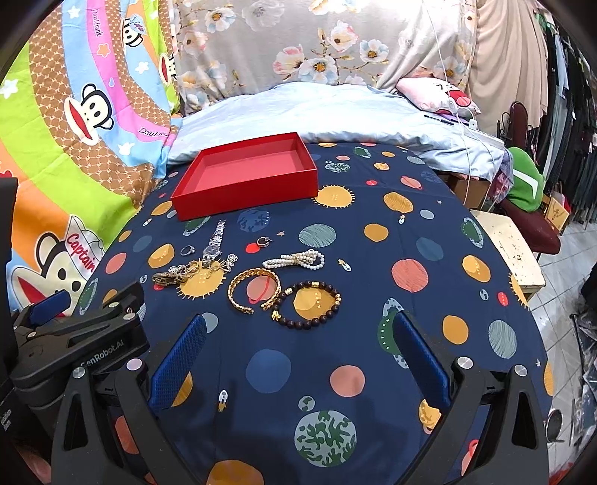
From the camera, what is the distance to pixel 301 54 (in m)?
0.91

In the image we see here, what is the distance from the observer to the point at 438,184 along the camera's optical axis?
0.40 metres

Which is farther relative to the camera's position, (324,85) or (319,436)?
(324,85)

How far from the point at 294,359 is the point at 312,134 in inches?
21.04

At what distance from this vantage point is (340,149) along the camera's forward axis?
1.708 feet

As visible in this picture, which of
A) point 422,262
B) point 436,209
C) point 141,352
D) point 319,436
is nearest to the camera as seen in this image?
point 141,352

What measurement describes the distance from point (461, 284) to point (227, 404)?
0.926 feet

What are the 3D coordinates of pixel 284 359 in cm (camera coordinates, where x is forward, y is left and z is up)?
(19.4, 1.4, -9.8)

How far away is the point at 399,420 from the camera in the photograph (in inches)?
5.56

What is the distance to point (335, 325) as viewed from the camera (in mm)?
214

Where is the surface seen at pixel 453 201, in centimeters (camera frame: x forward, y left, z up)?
(35.2, -28.5, 9.2)

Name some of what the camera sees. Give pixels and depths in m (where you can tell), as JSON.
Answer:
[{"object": "dark blue sheet", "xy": [373, 373], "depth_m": 0.176}, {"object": "flower-print pillow", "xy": [299, 45]}]

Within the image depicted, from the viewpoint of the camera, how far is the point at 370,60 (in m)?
0.91

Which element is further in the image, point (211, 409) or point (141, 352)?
point (211, 409)

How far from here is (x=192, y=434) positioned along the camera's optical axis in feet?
0.46

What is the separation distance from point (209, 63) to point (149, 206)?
1055 mm

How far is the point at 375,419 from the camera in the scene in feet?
0.48

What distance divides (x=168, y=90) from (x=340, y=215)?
1104mm
